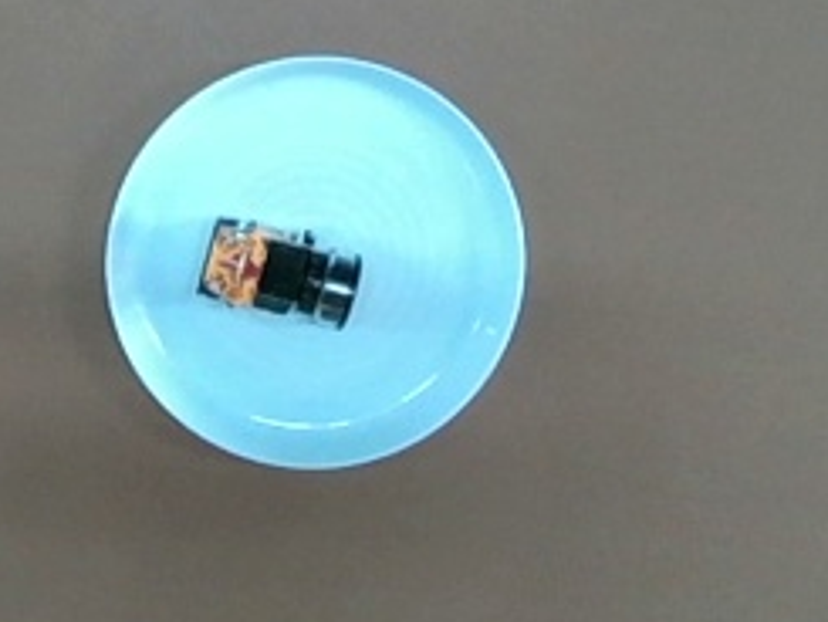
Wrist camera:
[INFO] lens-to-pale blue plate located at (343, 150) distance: 57.9 centimetres
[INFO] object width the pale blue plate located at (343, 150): 18.2 centimetres
